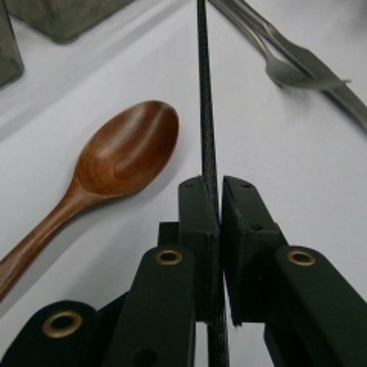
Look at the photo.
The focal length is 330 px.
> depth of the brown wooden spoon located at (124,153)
It's 6.7 in away.
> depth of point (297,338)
It's 2.5 in away.
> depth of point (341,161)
It's 8.1 in away.
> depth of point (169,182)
It's 7.2 in away.
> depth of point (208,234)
It's 3.1 in away.
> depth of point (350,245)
It's 6.9 in away.
